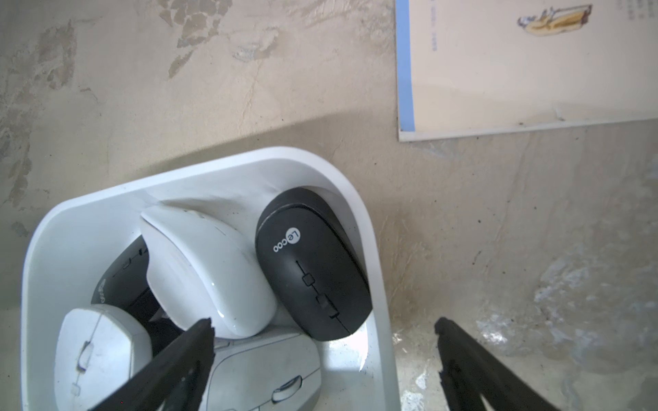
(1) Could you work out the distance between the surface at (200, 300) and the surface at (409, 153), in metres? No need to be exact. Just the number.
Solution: 0.16
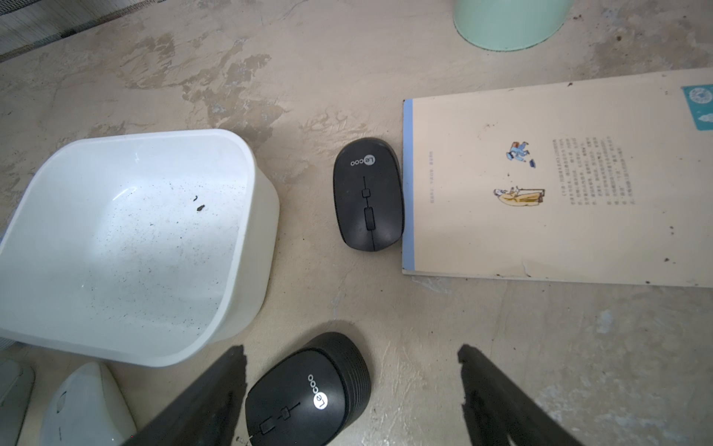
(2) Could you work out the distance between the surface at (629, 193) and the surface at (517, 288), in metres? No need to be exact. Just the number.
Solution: 0.11
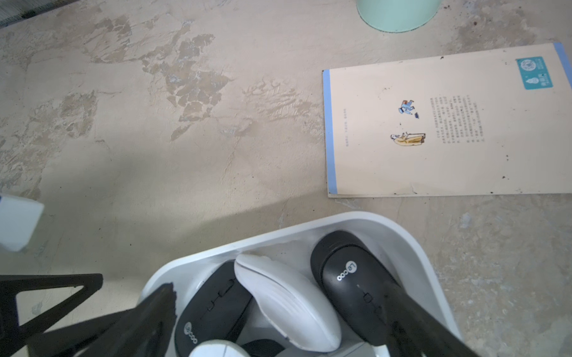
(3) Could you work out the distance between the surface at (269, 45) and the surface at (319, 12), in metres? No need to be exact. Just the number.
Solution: 0.09
